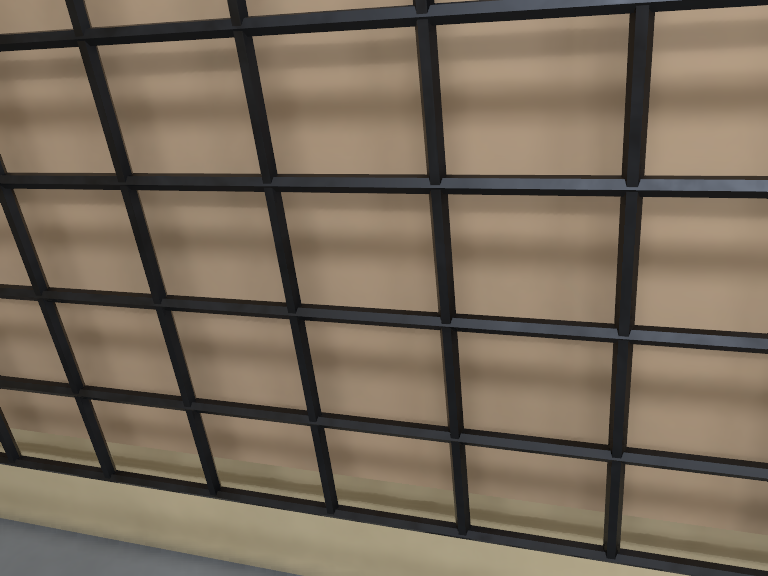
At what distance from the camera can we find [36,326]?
44.52 inches

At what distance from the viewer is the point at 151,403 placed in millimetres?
1017

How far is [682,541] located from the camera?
1.06 metres

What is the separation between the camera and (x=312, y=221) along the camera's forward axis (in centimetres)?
88.8

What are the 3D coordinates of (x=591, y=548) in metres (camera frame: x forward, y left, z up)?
(0.912, -0.258, -0.324)

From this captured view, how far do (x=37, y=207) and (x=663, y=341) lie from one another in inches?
32.45

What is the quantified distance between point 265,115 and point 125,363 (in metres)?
0.53

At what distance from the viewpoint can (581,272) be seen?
814 millimetres

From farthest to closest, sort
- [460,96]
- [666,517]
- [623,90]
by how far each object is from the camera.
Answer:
[666,517], [460,96], [623,90]

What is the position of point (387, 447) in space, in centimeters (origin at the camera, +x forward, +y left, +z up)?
(103.3, -0.5, -22.5)

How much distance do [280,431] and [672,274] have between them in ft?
1.95

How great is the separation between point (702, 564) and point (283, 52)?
0.77 metres

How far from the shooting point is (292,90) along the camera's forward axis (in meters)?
0.81

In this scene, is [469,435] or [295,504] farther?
[295,504]

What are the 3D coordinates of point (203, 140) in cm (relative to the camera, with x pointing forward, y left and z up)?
(87.8, 21.7, 17.7)

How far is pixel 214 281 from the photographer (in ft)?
3.21

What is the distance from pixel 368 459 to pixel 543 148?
526mm

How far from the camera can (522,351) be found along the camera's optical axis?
88.8 cm

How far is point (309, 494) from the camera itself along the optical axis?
49.29 inches

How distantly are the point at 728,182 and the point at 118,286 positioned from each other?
790mm

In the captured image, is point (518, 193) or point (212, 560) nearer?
point (518, 193)

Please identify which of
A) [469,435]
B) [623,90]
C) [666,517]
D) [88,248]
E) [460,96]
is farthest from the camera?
[88,248]

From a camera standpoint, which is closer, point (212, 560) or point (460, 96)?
point (460, 96)
